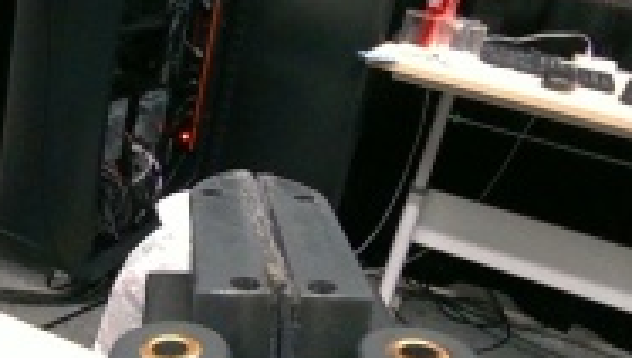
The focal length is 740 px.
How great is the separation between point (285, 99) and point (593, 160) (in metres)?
0.712

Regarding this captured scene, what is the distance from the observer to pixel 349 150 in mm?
1614

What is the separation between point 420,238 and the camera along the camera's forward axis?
1840 mm

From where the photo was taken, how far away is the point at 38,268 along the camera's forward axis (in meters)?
1.655

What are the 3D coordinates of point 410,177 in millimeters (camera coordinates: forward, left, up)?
(1938, -231, 3)

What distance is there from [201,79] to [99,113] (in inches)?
21.47

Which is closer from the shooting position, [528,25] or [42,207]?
[42,207]

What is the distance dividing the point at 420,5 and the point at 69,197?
0.877 m

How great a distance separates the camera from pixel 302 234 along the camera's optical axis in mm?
96

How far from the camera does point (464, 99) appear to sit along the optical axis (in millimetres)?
1818

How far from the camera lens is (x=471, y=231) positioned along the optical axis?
5.946 ft

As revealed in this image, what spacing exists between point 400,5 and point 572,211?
0.645 m

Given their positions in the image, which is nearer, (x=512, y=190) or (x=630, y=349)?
(x=512, y=190)

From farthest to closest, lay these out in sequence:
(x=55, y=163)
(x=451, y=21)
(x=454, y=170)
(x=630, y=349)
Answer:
(x=630, y=349)
(x=454, y=170)
(x=55, y=163)
(x=451, y=21)

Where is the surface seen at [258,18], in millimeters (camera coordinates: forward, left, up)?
(1915, 153, 413)

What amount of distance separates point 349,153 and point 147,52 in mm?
650

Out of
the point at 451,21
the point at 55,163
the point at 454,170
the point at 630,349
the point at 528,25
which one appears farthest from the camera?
the point at 630,349

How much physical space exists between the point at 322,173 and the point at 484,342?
0.649 m

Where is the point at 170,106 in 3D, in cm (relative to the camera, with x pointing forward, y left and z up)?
(200.5, 40.3, 20.1)

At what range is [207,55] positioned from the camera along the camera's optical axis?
2008 mm

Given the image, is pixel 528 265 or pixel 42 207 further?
pixel 528 265

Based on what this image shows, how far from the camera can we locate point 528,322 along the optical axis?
2.094 meters

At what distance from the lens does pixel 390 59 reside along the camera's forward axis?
4.527 feet
